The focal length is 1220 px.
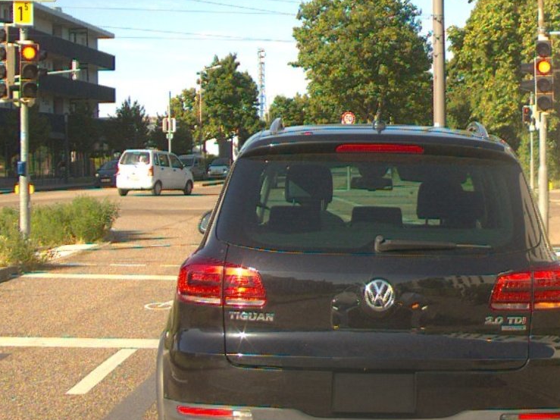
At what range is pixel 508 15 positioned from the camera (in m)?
48.7

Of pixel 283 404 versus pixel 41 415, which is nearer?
pixel 283 404

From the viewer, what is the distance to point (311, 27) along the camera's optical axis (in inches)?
2693

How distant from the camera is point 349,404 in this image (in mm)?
4667

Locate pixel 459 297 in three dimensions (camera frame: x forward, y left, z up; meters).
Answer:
(4.65, -0.69, -0.32)

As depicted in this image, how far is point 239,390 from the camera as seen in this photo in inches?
187

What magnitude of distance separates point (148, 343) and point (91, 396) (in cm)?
220

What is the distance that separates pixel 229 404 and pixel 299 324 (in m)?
0.40

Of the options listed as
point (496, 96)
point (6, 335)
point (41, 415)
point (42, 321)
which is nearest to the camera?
point (41, 415)

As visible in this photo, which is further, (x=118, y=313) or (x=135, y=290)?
(x=135, y=290)

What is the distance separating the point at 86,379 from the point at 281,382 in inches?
166

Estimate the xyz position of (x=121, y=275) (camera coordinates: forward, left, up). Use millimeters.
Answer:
(16108, 2021, -795)

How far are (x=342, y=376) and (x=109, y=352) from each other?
5.35 metres

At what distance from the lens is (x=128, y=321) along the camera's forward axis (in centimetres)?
1172

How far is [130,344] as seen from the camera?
10.3 m

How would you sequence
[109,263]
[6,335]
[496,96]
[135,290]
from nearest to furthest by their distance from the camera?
[6,335] < [135,290] < [109,263] < [496,96]

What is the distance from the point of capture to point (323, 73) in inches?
2665

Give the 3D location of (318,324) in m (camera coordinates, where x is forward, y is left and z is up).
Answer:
(4.68, -0.15, -0.41)

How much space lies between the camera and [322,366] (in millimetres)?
4703

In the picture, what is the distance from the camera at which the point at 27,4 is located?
774 inches

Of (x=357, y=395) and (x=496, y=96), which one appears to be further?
(x=496, y=96)

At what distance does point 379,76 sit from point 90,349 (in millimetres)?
59161

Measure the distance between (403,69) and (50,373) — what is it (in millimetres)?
62537
